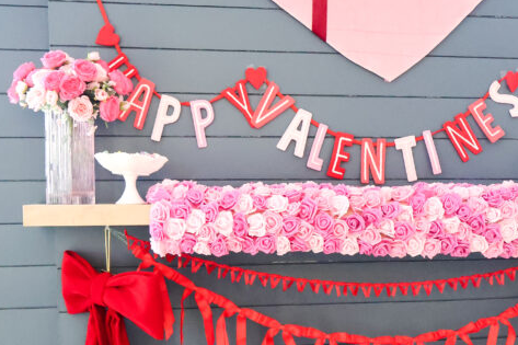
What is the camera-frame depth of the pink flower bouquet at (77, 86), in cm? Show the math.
Opposite edges: (15, 70), (128, 97)
Physical size parallel to the image plane: about 27.1 cm
Size in the image = sqrt((128 - 15)^2 + (97 - 70)^2) = 116 px
Focal length: about 790 px
Distance = focal length * physical size / size in the image = 790 * 27.1 / 116 = 184.6 cm
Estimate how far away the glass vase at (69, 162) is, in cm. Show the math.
Opposite edges: (64, 113), (64, 204)
Physical size parallel to the image plane: about 21.8 cm
Size in the image = 204 - 113 = 91 px
Distance = focal length * physical size / size in the image = 790 * 21.8 / 91 = 189.3 cm
